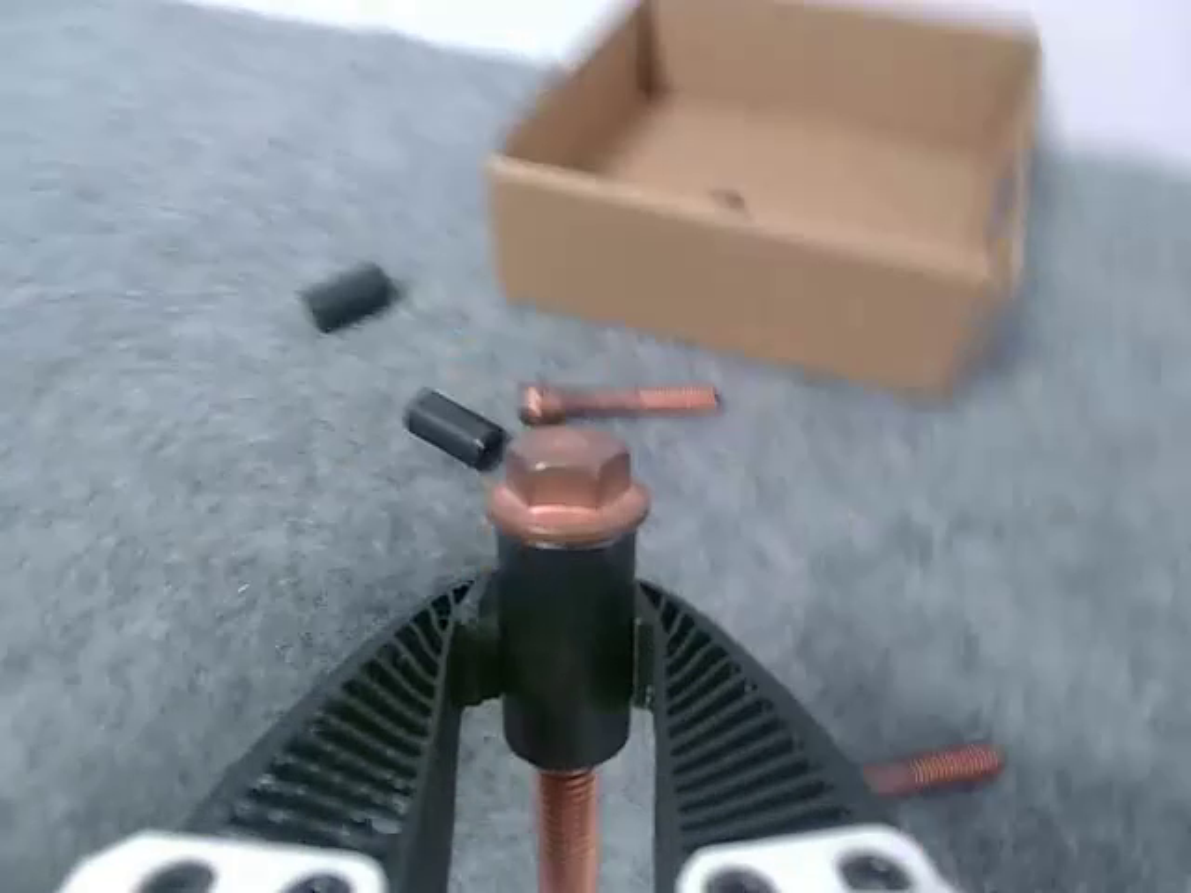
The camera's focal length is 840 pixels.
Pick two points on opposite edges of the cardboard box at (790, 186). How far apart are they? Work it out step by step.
True size ≈ 19.0 cm
Edges: (501, 152), (1024, 215)
Apparent size = √((1024 - 501)² + (215 - 152)²) = 527 px
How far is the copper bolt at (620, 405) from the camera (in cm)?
31.2
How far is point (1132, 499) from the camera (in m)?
0.292
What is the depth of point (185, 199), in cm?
39.9
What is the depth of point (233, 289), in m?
0.362
